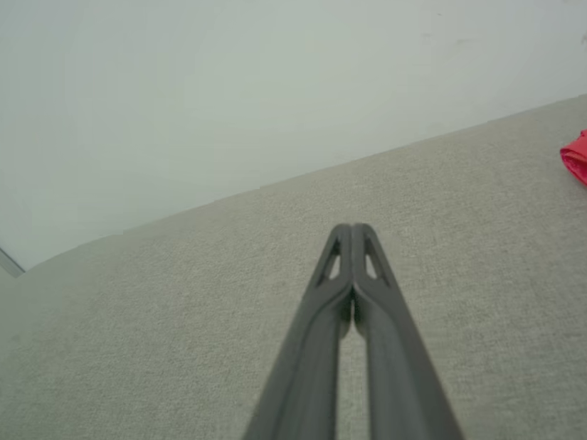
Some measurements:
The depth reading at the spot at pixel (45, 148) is eight hundred forty-four millimetres.
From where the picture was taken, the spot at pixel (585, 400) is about one hundred forty-three millimetres away.
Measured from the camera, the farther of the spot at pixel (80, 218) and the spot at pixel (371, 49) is the spot at pixel (80, 218).
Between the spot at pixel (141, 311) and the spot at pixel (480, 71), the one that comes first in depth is the spot at pixel (141, 311).
